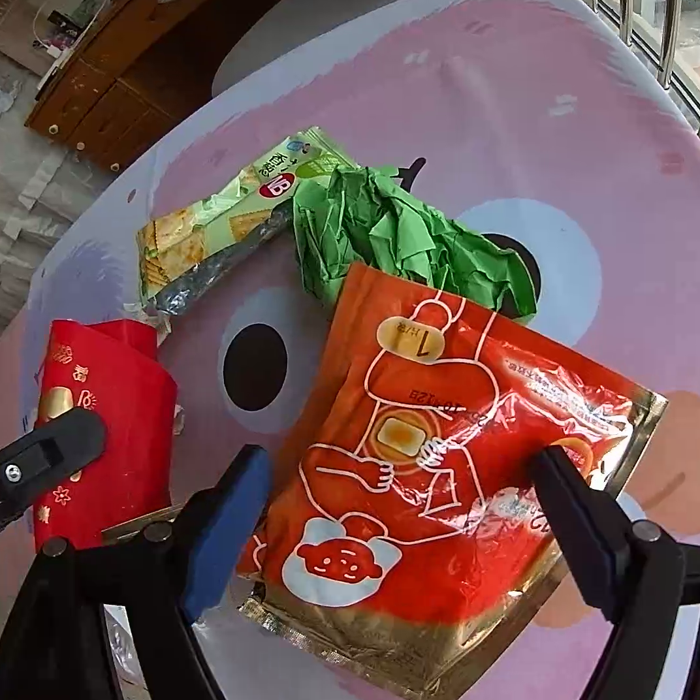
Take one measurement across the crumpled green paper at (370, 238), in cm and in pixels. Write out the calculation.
Actual size ≈ 7.5 cm
Edges: (295, 233), (500, 247)
Size in the image = √((500 - 295)² + (247 - 233)²) = 205 px
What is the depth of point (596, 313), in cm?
13.8
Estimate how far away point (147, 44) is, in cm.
71.8
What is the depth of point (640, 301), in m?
0.13
